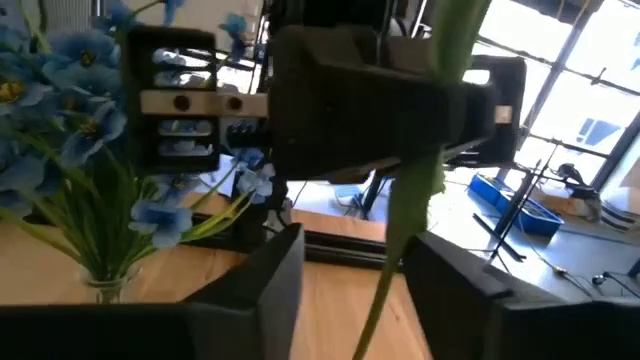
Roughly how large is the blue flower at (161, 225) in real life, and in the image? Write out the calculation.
Actual span ≈ 3.2 cm
Edge pixels: (134, 220), (187, 230)
Apparent span = sqrt((187 - 134)^2 + (230 - 220)^2) = 54 px
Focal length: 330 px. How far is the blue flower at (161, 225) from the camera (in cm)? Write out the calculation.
Distance from the camera = focal length * actual span / apparent span = 330 * 3.2 / 54 = 19.6 cm
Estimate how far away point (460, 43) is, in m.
0.081
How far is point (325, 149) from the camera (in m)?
0.099
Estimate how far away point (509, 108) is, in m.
0.153
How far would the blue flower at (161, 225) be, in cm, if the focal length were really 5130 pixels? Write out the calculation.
Distance from the camera = focal length * actual span / apparent span = 5130 * 3.2 / 54 = 304.0 cm
